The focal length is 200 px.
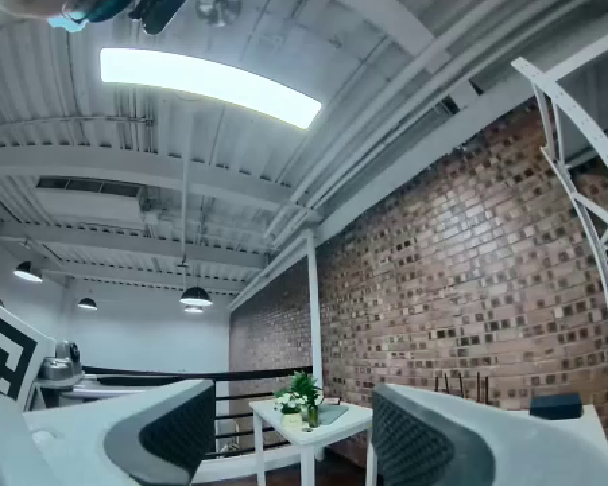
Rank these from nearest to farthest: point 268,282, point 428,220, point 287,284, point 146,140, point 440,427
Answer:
point 440,427 < point 428,220 < point 146,140 < point 287,284 < point 268,282

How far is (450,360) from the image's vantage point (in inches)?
36.58

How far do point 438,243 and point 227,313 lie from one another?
5350mm

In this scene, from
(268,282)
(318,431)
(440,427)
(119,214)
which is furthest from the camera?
(268,282)

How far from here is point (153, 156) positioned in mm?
1691

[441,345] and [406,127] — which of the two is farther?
[406,127]

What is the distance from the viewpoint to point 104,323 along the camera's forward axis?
3.388m

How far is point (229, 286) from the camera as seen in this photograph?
4.940 meters

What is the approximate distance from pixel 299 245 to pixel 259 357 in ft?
7.508

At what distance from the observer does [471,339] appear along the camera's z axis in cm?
87.9

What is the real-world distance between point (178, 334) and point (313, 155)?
198.17 inches

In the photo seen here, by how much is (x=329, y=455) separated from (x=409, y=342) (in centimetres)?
144.4

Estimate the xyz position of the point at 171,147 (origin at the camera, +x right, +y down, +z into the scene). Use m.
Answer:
(-1.249, -0.977, 1.735)

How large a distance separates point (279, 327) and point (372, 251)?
197.0cm

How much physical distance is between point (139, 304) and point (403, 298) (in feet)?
18.539

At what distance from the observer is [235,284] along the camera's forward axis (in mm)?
5033

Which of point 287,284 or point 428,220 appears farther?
point 287,284

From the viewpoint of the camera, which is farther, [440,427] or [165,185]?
[165,185]

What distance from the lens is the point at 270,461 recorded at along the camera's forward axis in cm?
117.9

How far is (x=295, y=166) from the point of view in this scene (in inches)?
86.76

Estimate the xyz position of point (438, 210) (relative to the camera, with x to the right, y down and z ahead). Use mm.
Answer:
(910, -246, 1279)

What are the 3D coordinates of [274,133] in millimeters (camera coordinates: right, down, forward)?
(-260, -1013, 1821)

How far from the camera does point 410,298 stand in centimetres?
130.2
